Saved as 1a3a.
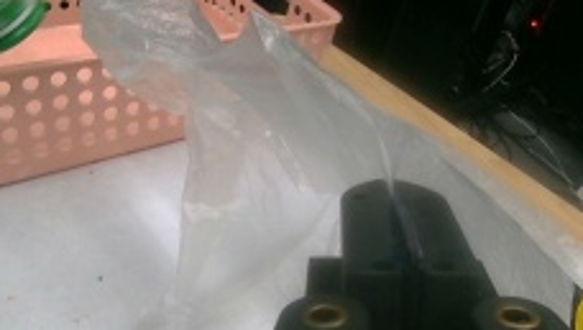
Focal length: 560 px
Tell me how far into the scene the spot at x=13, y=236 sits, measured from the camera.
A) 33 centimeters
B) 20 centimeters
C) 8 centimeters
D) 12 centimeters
A
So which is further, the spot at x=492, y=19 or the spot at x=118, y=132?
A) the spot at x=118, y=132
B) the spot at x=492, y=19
B
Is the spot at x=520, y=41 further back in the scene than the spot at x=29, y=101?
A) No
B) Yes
B
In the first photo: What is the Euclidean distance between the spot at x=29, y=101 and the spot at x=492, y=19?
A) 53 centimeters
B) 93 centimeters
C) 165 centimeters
C
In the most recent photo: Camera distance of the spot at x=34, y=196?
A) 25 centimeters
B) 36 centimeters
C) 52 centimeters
B
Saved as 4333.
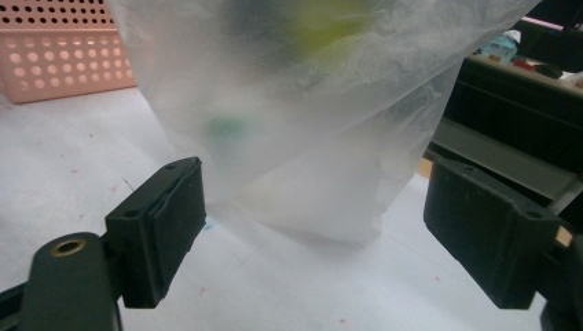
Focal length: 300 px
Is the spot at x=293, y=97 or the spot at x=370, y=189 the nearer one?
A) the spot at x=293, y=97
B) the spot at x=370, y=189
A
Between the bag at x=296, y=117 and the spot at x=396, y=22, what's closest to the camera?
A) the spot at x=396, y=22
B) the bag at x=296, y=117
A
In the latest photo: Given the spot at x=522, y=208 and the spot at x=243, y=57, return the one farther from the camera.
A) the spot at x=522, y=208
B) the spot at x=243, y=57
B
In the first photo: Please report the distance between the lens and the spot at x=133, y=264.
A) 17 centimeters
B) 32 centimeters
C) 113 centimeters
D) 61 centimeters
B
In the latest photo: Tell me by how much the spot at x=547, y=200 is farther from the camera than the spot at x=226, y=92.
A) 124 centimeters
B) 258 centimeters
A
